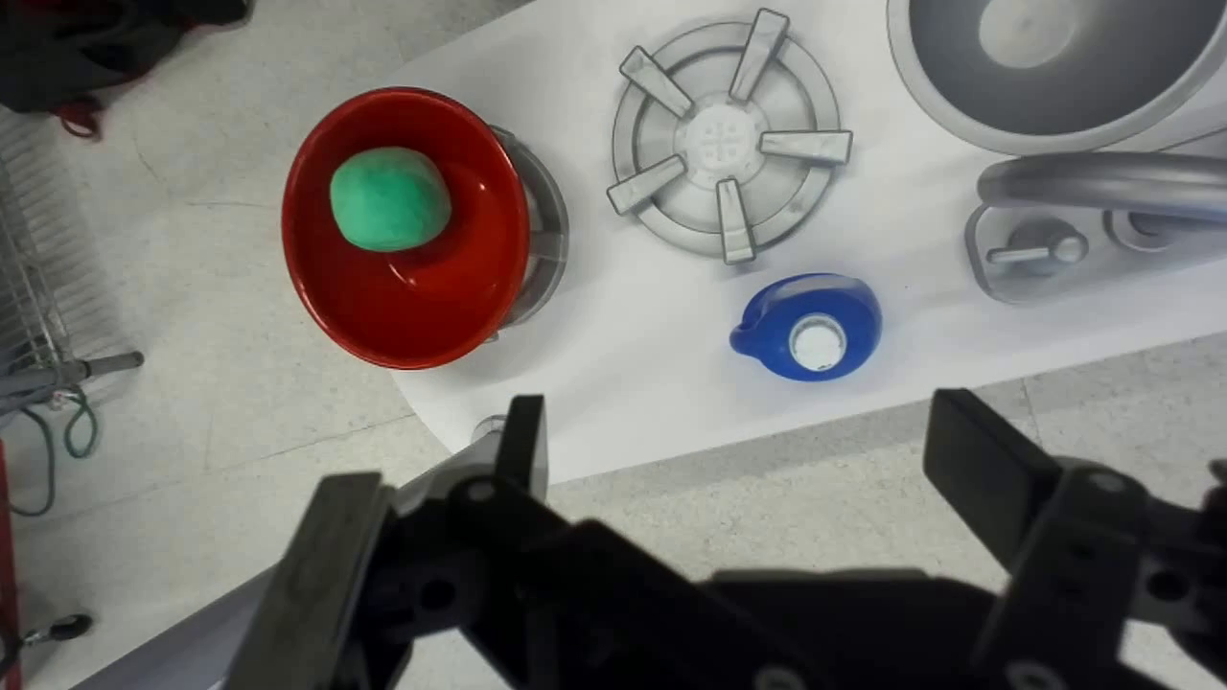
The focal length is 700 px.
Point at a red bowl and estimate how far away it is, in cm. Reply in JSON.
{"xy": [410, 305], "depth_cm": 45.7}
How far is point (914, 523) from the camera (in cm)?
82.8
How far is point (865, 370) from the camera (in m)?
0.408
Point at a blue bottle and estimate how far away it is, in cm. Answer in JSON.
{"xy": [807, 332], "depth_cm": 29.3}
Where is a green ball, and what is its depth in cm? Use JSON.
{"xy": [389, 197], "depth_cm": 39.6}
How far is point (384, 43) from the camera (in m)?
0.943
